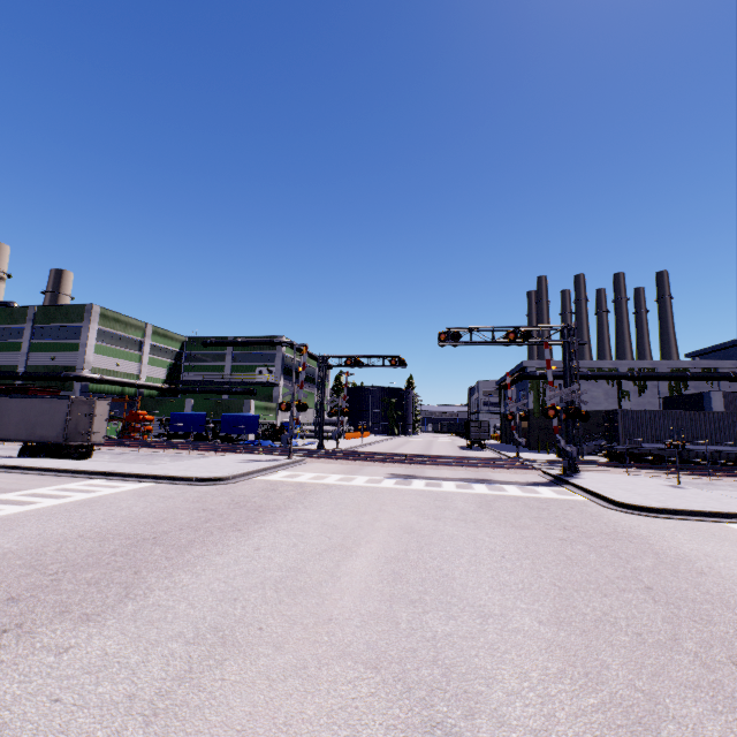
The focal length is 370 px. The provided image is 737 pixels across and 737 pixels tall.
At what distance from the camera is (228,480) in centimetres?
1611

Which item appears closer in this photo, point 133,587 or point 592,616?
point 592,616

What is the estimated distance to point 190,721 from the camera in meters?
3.34

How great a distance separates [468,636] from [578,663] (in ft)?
4.17

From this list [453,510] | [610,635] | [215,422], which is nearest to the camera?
[610,635]

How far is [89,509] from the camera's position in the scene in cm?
1070

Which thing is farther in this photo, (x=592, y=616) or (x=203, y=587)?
(x=203, y=587)

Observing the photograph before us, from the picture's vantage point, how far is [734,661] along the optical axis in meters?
4.48

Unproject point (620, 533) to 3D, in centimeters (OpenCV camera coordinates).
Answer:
(681, 447, 998)

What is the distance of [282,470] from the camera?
2064 cm

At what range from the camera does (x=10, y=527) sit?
8758 mm

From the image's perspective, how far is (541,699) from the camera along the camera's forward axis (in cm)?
375

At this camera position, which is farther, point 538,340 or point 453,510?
point 538,340

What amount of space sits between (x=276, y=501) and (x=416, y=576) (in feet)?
23.5

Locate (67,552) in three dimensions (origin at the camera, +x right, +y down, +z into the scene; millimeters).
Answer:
(-5998, 3658, 7340)

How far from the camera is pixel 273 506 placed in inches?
468

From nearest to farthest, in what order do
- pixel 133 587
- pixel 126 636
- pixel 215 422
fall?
pixel 126 636, pixel 133 587, pixel 215 422

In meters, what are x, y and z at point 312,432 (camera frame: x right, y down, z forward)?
(-9.01, 10.31, 59.44)

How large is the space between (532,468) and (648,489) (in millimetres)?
7494

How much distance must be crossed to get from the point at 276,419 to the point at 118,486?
38.4 metres

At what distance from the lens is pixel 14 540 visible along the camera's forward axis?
25.9ft

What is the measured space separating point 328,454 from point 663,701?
2513 centimetres

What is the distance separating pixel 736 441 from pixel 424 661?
32.3m
